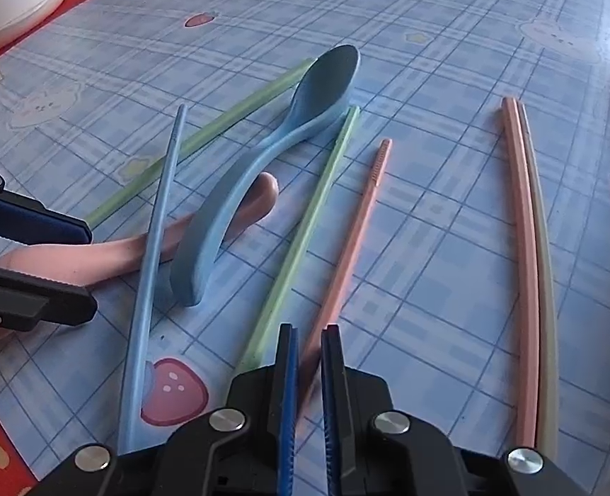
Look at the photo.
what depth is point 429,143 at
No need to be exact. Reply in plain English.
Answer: About 189 millimeters.
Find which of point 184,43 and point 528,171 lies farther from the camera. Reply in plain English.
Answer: The farther one is point 184,43.
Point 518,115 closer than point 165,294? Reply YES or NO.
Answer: NO
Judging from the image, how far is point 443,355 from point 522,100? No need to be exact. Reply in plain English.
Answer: About 153 millimeters.
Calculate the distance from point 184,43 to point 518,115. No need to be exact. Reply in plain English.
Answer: Just about 233 millimeters.
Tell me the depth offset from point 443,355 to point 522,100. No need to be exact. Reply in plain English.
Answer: by 73 millimeters
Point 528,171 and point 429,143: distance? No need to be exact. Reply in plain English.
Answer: Looks like 48 millimeters.
